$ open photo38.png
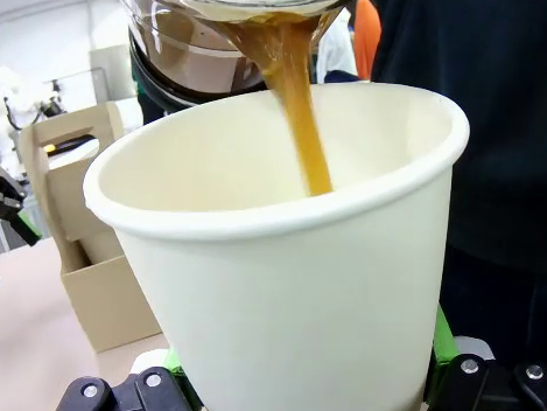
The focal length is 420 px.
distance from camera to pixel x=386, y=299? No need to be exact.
I'd estimate 7 centimetres.
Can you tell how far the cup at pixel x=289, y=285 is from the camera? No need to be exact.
6 centimetres from the camera.
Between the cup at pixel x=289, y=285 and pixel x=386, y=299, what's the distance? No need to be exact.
I'd say 2 centimetres.
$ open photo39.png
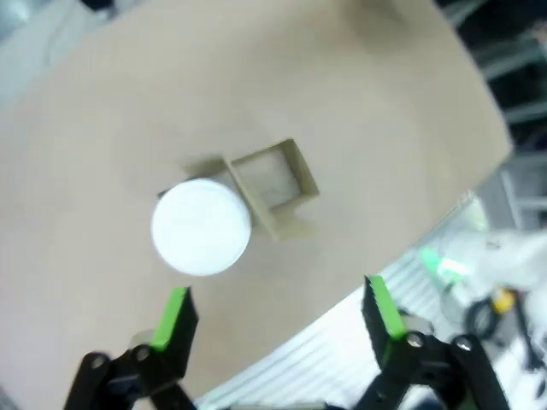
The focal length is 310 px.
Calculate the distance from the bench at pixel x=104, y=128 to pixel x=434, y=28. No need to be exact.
Roughly 65 centimetres.
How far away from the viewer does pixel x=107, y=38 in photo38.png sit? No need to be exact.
Looks like 559 centimetres.
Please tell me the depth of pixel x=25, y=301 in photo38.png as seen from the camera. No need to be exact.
It's 51 centimetres away.
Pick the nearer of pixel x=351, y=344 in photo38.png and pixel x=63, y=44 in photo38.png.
Pixel x=351, y=344 in photo38.png, it seems.
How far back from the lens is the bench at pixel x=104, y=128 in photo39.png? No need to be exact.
The camera is 41 centimetres from the bench at pixel x=104, y=128 in photo39.png.
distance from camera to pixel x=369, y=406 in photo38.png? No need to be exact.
It's 8 centimetres away.
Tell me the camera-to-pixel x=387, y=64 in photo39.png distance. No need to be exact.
49 centimetres or so.
